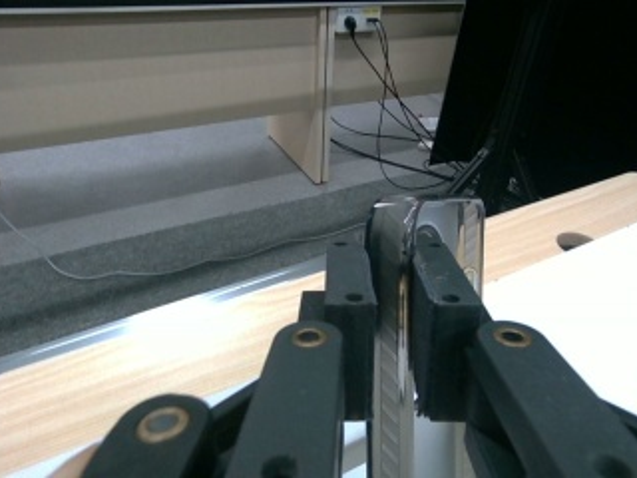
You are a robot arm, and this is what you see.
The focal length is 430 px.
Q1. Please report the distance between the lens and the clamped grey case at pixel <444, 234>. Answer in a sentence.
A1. It's roughly 12 cm from the lens.

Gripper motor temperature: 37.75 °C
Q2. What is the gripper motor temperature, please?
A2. It is 37.75 °C.

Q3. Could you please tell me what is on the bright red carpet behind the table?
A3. The carpet is actually grey, and a thin cable runs across it.

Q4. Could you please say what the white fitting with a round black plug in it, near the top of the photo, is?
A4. It appears to be a power outlet.

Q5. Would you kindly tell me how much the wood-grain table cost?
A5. Sorry, the photo can't show that.

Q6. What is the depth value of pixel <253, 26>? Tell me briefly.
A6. Roughly 136 cm.

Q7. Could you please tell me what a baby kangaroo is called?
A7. A joey.

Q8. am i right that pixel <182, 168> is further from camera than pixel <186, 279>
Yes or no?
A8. yes

